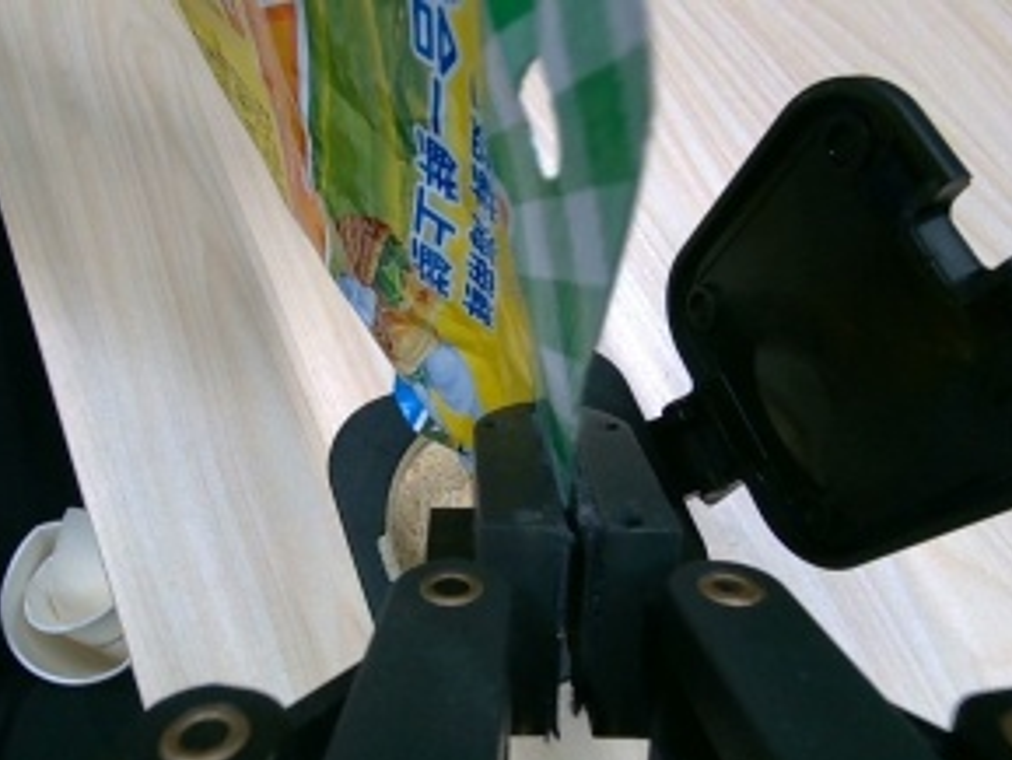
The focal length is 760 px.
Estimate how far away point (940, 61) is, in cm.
33.1
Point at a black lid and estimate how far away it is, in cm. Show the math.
Position in the image: (898, 397)
Edge pixels: (732, 185), (977, 518)
Size in pixels = √((977 - 732)² + (518 - 185)²) = 413 px
True size ≈ 7.3 cm
Depth = focal length · true size / size in pixels = 760 · 7.3 / 413 = 13.4 cm
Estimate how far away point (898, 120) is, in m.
0.113
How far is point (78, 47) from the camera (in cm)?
32.0
